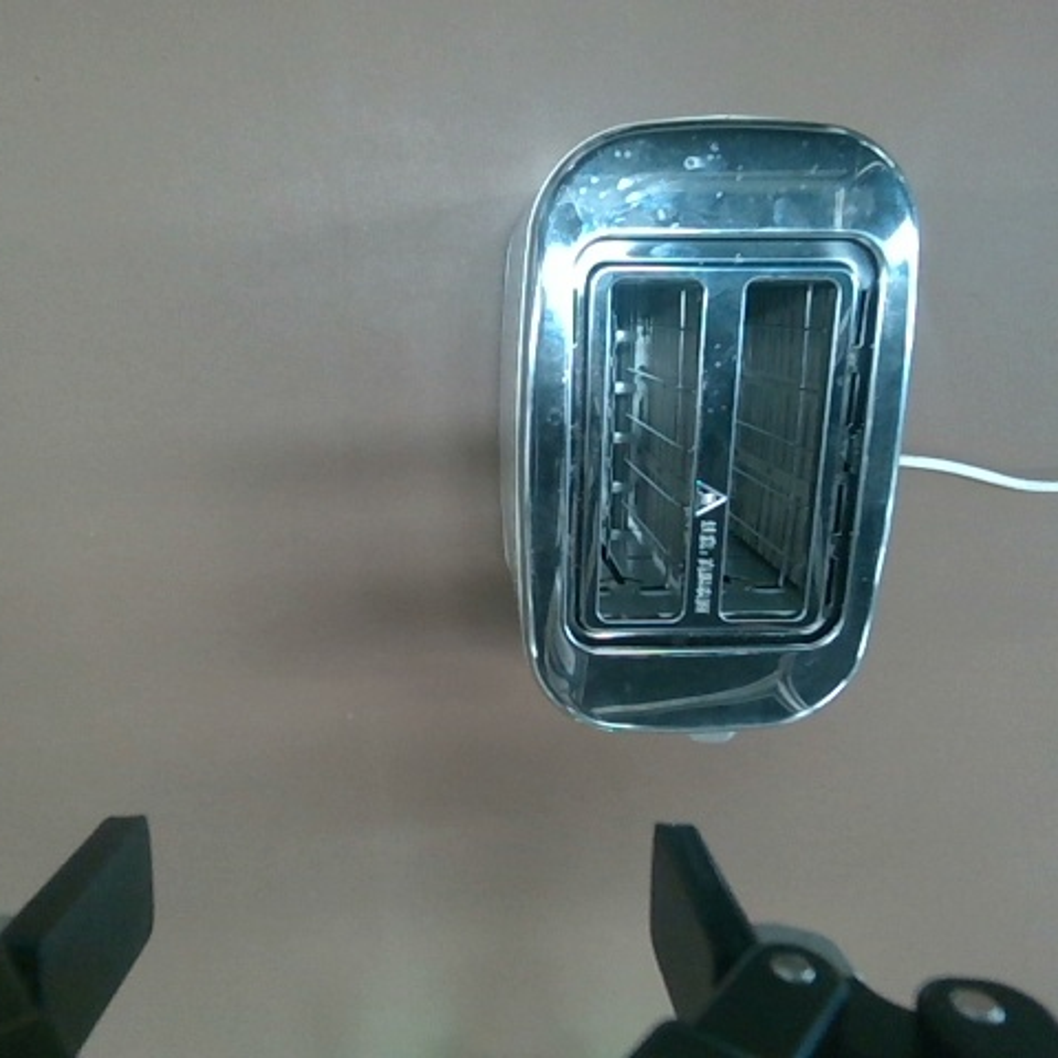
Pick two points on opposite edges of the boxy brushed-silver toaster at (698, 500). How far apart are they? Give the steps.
Physical span ≈ 24.7 cm
Endpoints: (686, 730), (720, 120)
Span in the image = √((720 − 686)² + (730 − 120)²) = 611 px
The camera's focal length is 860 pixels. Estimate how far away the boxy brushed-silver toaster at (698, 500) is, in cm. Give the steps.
Distance from the camera = focal length × physical span ÷ span in the image = 860 × 24.7 ÷ 611 = 34.8 cm
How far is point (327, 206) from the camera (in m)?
0.488
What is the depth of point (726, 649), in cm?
36.3
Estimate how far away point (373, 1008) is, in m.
0.633
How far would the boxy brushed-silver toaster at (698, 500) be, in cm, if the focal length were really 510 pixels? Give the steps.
Distance from the camera = focal length × physical span ÷ span in the image = 510 × 24.7 ÷ 611 = 20.6 cm
